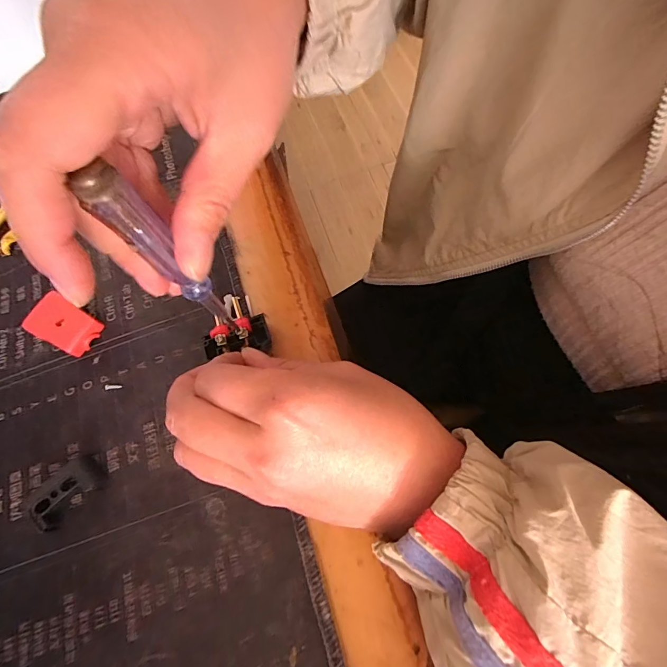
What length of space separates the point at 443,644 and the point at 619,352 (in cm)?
17.7

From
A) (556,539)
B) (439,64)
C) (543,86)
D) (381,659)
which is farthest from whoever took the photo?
(439,64)

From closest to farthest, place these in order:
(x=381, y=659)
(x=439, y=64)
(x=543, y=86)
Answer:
(x=381, y=659) → (x=543, y=86) → (x=439, y=64)

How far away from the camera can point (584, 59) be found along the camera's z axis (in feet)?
0.592

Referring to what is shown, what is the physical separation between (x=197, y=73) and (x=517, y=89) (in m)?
0.181

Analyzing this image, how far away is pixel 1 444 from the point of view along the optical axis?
23.6cm

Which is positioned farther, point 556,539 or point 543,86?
point 543,86

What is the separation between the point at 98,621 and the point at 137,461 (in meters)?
0.075

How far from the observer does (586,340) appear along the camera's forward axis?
269 mm

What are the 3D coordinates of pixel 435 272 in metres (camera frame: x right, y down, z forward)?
(0.087, -0.052, 0.339)

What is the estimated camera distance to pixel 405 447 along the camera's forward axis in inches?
6.53

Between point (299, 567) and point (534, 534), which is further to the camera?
point (299, 567)

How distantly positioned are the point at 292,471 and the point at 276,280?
13.9cm

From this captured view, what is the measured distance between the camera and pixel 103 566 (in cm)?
20.3

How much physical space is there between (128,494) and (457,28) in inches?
12.47

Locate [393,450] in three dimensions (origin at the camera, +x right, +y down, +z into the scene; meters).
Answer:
(0.025, 0.048, 0.164)

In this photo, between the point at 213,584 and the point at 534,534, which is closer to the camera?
the point at 534,534

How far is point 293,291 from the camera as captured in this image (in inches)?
10.14

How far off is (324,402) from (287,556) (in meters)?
0.093

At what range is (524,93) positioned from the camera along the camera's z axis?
8.43 inches

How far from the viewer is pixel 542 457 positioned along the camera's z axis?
16.5 centimetres

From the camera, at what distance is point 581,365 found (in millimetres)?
282

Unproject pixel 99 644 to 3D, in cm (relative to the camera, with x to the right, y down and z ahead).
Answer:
(-11.2, 14.9, 19.0)
